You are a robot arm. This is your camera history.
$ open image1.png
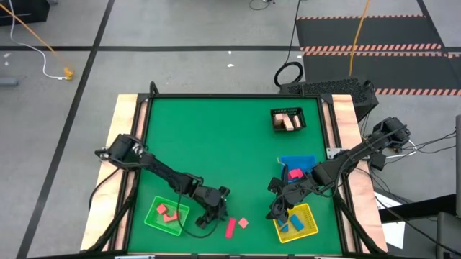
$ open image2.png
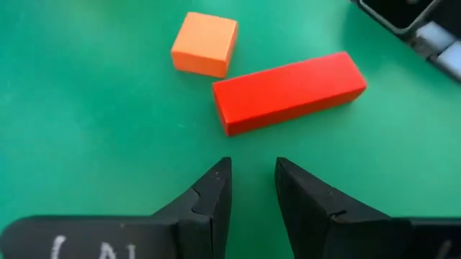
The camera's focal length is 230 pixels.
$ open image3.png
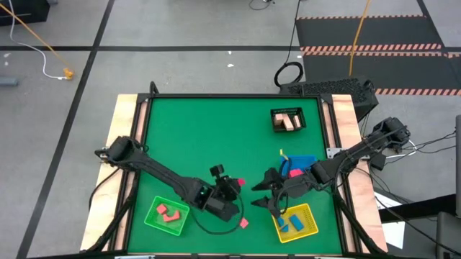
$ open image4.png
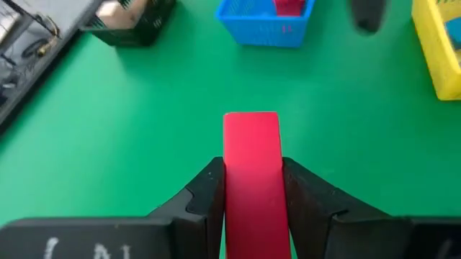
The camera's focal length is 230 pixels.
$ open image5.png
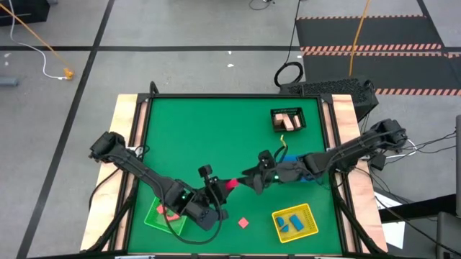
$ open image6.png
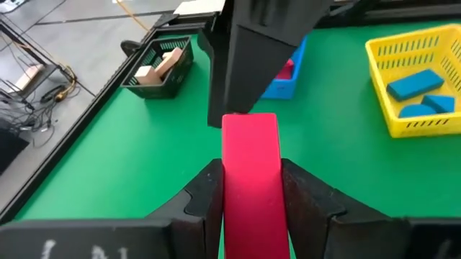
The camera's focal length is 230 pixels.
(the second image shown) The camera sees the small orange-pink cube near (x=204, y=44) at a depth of 5 inches.
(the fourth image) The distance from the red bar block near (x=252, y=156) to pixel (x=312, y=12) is 12 inches.
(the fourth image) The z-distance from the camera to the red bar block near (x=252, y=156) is 4 inches.
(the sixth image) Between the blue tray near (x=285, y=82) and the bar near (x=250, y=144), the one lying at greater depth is the blue tray.
